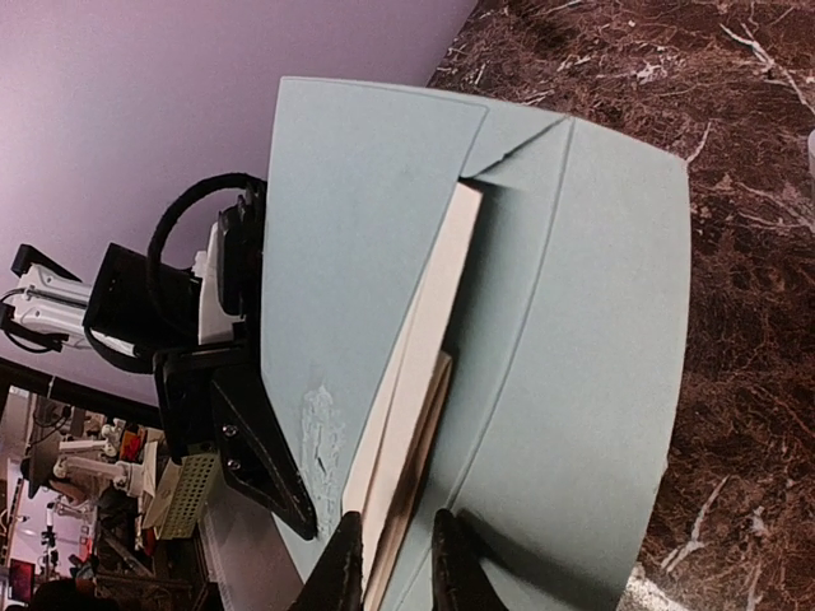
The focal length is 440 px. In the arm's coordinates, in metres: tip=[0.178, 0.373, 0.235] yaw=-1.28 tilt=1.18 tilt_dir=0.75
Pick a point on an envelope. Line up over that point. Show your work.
Envelope: at (564, 340)
Spot straight below the gripper: (656, 506)
Gap right in the picture: about 0.054 m (as if seen from straight overhead; perspective puts the point's pixel left of the landing spot)
Gap up in the picture: about 0.024 m
Picture right, in the arm's axes = (cos(yaw), sin(yaw)) = (cos(-1.28), sin(-1.28)) = (0.287, -0.958)
Picture up, in the arm's axes = (-sin(yaw), cos(yaw)) = (0.958, 0.287)
Move = gap right * picture right + gap up * picture up = 0.054 * (0.287, -0.958) + 0.024 * (0.958, 0.287) = (0.038, -0.045) m
Goal = tip + move = (0.178, 0.373) + (0.038, -0.045) = (0.216, 0.328) m
Length of the move = sqrt(0.038^2 + (-0.045)^2) = 0.059 m
Lined up before the move (within 0.02 m)? 0.059 >= 0.02, so no
